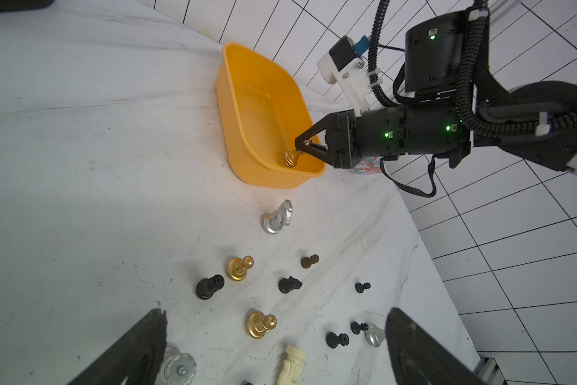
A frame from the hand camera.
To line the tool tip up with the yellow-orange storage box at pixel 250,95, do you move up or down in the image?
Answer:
up
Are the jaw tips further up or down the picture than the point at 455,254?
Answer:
Down
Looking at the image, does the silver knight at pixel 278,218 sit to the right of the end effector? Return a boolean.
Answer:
True
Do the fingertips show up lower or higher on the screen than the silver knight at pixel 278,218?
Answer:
Lower
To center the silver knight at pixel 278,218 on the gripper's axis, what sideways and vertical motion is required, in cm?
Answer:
right by 1.2, then down by 8.0
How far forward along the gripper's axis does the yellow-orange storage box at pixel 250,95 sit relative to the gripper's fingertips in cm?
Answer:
41.3
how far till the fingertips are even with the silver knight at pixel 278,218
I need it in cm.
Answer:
19.5
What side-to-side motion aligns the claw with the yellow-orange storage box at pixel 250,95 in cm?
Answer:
left by 3.8
